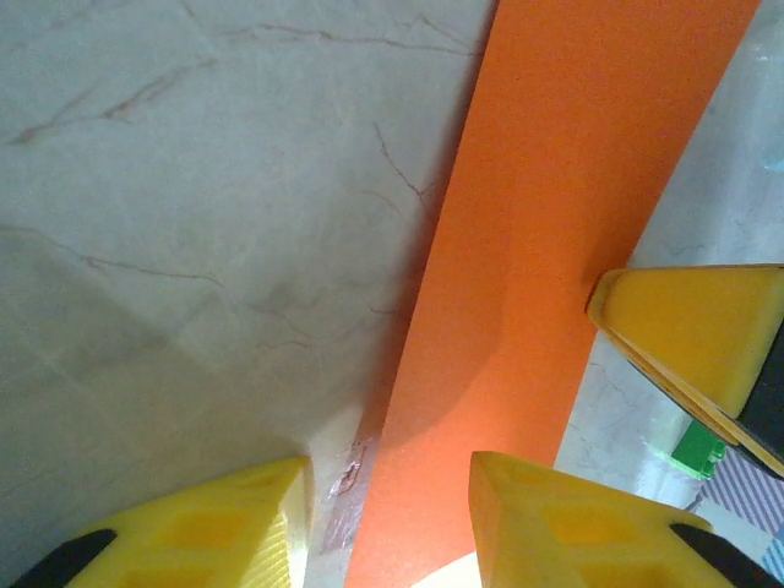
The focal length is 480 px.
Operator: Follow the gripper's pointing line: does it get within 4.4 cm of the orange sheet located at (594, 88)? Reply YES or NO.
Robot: NO.
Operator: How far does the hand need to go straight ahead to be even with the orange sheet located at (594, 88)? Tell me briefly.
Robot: Estimated 4.7 cm.
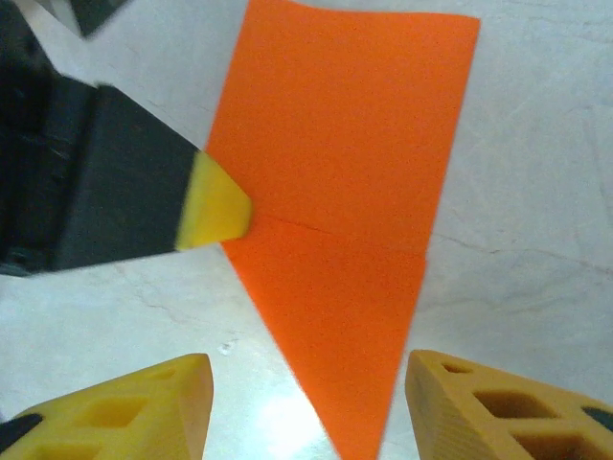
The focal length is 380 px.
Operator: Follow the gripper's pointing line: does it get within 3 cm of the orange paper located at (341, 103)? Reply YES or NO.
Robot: NO.
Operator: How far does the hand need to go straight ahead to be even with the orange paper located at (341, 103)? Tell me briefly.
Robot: Estimated 11.3 cm.
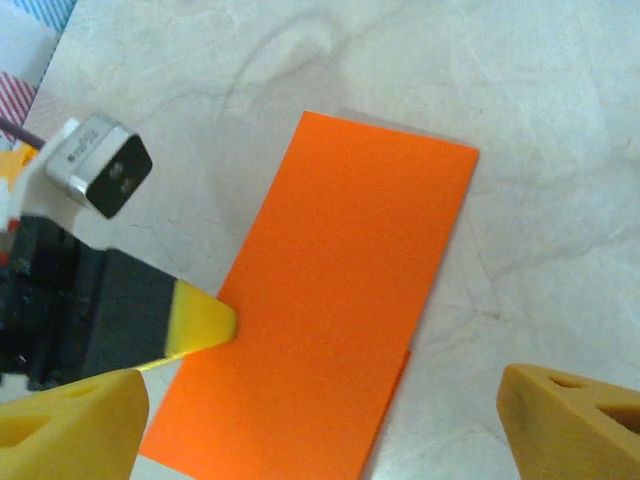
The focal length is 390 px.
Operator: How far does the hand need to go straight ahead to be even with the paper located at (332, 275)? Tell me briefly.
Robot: Estimated 11.0 cm.
